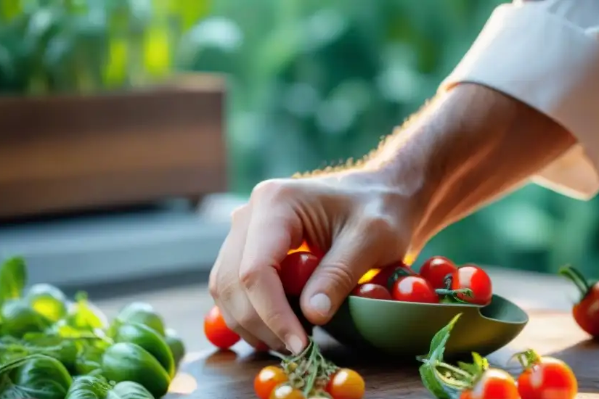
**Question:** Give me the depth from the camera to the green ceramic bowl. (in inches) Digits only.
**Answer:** 41.0

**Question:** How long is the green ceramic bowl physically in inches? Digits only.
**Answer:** 5.1

